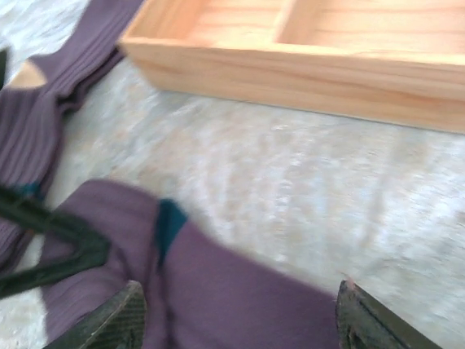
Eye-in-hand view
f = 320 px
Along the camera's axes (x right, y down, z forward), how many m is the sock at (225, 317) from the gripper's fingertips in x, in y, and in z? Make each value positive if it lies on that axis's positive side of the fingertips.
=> (-0.006, 0.033, 0.065)
